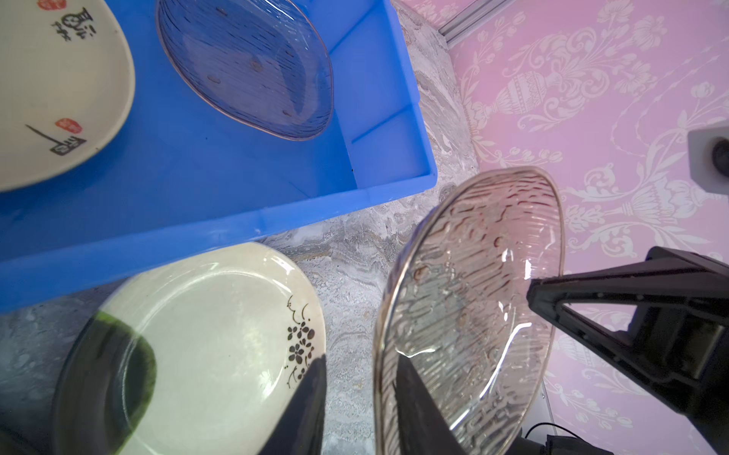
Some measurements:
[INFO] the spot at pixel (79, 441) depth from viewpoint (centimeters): 12
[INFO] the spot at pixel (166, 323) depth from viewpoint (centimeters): 16
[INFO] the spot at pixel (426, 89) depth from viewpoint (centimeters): 49
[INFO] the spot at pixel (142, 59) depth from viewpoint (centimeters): 17
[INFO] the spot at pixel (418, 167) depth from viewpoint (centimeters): 24
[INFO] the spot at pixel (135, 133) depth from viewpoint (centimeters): 16
